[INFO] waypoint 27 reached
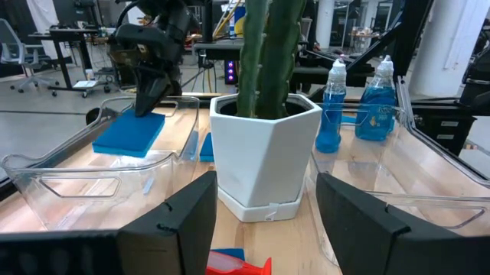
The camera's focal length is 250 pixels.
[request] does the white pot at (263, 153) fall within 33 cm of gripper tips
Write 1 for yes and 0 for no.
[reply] 1
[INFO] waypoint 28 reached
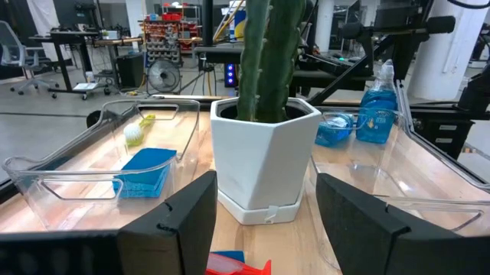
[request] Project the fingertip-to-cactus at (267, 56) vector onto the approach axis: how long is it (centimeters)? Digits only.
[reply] 17.6
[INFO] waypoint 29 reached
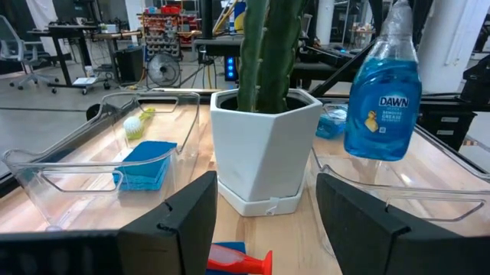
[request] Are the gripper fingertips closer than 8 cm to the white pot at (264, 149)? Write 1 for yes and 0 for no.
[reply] 0
